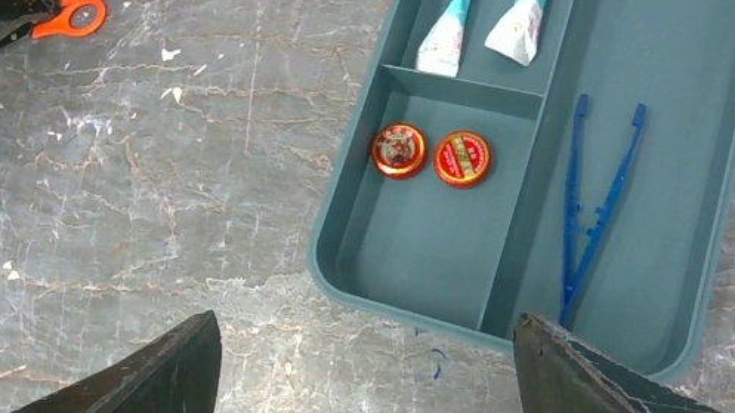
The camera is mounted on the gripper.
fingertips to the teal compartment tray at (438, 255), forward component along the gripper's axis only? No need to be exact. That'd be 10 centimetres.
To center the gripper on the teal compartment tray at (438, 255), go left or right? Right, I think.
